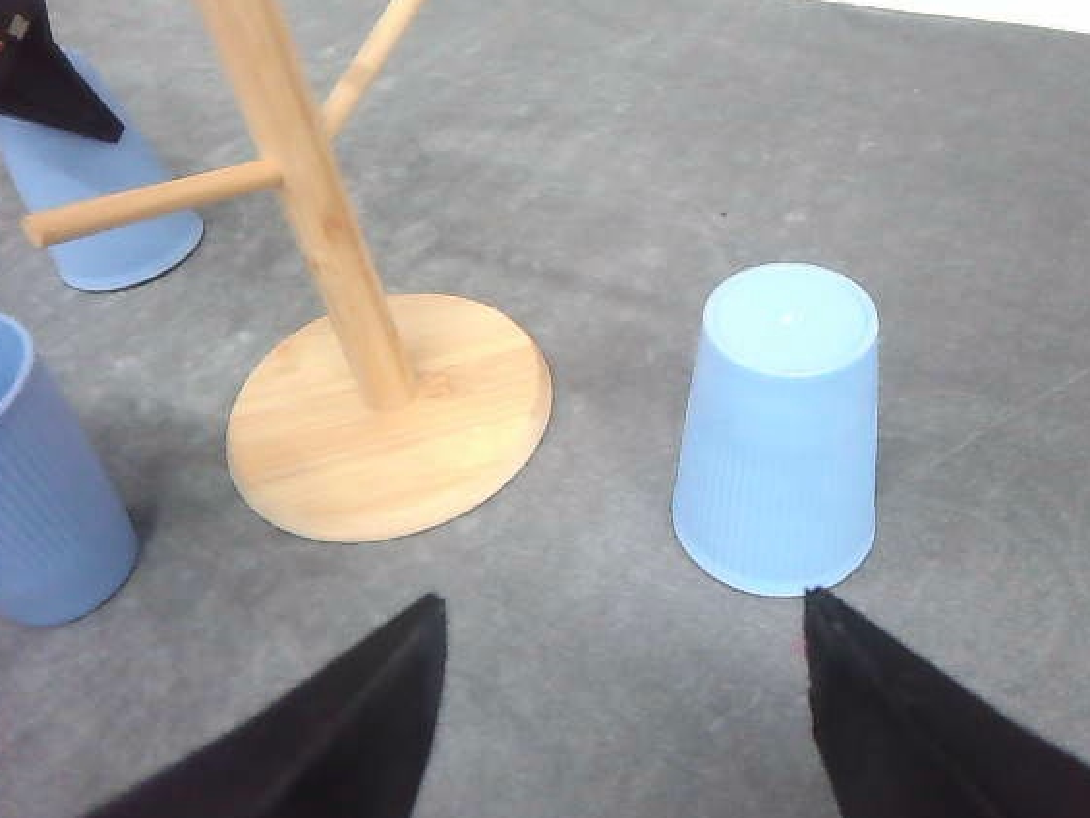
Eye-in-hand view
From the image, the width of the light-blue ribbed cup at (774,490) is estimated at 6.7 centimetres.
